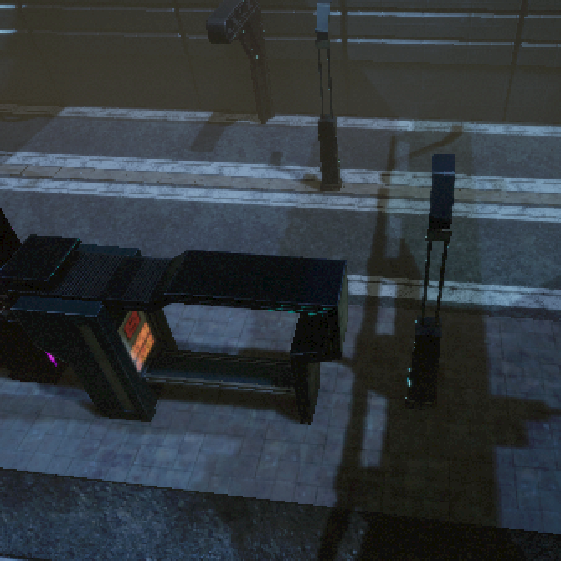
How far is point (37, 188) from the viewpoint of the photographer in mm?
19015

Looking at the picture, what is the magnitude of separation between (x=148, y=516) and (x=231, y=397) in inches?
106

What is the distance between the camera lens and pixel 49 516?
38.7 feet

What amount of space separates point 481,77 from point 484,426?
12948mm

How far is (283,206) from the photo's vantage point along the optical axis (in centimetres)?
1685

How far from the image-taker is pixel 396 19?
17.2 meters

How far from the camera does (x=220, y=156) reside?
19.3m

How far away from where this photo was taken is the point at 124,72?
2156 cm

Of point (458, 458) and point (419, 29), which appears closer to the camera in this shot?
point (458, 458)

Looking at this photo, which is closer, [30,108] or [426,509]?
[426,509]

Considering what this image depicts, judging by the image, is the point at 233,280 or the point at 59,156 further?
the point at 59,156

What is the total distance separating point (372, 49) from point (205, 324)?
11.4 metres

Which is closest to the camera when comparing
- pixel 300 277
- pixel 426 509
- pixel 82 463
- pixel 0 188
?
pixel 300 277

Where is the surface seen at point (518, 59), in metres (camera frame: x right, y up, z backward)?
(8.29, 7.69, -17.12)

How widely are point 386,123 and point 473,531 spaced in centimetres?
1468

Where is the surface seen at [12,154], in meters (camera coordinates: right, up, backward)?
(-9.54, 4.67, -20.76)

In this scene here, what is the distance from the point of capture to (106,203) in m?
18.0

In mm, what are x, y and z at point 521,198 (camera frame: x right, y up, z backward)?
(7617, 2589, -15791)

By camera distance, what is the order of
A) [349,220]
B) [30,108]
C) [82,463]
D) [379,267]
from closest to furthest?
[82,463] < [379,267] < [349,220] < [30,108]

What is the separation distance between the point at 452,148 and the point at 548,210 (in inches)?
171

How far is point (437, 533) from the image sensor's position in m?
9.93

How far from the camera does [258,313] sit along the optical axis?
1386 centimetres

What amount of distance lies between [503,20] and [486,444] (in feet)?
44.6
